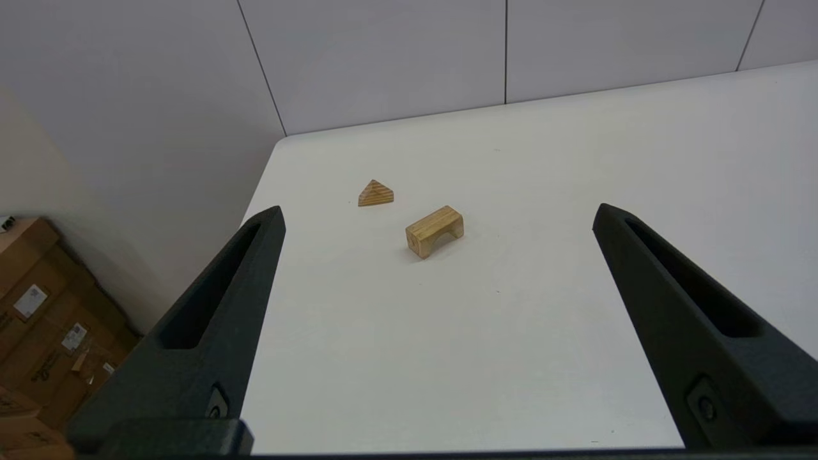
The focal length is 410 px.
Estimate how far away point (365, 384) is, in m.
0.352
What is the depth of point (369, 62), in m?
0.667
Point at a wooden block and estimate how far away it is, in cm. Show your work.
Pixel: (441, 222)
Endpoints: (409, 247), (461, 215)
Span in the image = √((461 − 409)² + (247 − 215)²) = 61 px
Physical span ≈ 6.8 cm
Distance from the camera = focal length × physical span / span in the image = 410 × 6.8 / 61 = 45.7 cm
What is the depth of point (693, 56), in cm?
69.0
